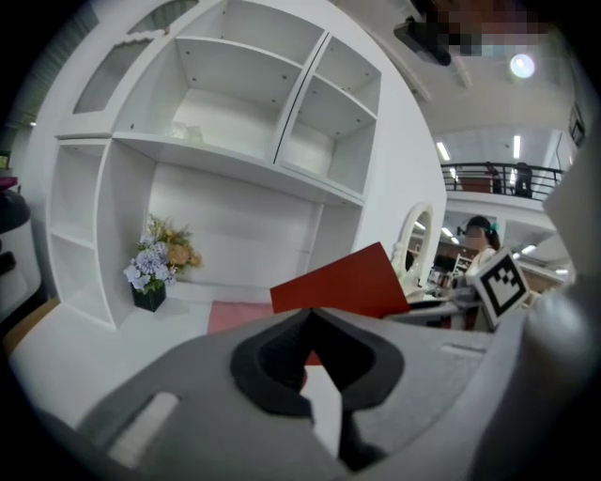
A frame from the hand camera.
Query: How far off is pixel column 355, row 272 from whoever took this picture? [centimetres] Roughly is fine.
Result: Depth: 20 centimetres.
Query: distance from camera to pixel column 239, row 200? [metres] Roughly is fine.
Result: Close to 0.49 metres.
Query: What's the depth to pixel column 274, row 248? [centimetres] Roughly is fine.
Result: About 58 centimetres from the camera.
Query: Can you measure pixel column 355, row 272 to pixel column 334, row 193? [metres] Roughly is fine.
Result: Approximately 0.24 metres.
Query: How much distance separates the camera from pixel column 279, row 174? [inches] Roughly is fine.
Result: The camera is 12 inches from pixel column 279, row 174.
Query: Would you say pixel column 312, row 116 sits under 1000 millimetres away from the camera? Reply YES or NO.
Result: YES
